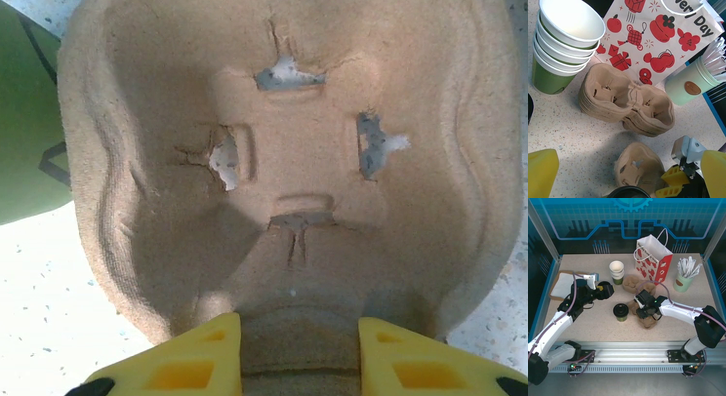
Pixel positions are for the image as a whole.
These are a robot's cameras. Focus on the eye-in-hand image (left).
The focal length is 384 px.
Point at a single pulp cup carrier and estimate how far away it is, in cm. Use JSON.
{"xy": [296, 123], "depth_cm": 12.7}
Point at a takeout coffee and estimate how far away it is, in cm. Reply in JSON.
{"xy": [13, 123], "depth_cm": 8.9}
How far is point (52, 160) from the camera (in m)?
0.107
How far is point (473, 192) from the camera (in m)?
0.086
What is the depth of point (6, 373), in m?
0.158
